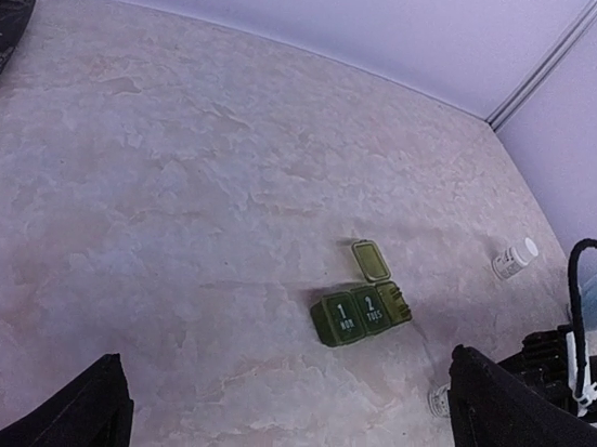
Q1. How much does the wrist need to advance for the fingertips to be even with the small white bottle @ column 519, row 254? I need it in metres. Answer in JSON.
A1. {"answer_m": 0.276}

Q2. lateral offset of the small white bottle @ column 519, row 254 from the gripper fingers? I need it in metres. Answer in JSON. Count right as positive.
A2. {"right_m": 0.300}

